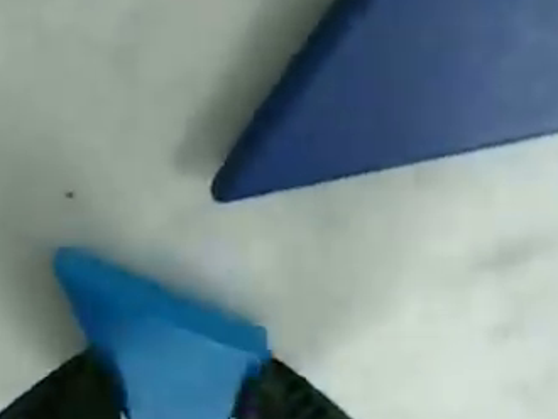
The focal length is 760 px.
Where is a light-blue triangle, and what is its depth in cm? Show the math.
Pixel: (173, 353)
Edges: (118, 378), (242, 316)
Size in the image = √((242 - 118)² + (378 - 316)²) = 139 px
Real size ≈ 2.1 cm
Depth = focal length · real size / size in the image = 760 · 2.1 / 139 = 11.5 cm
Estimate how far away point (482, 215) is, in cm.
10.9
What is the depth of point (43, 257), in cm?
11.3
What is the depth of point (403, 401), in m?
0.122
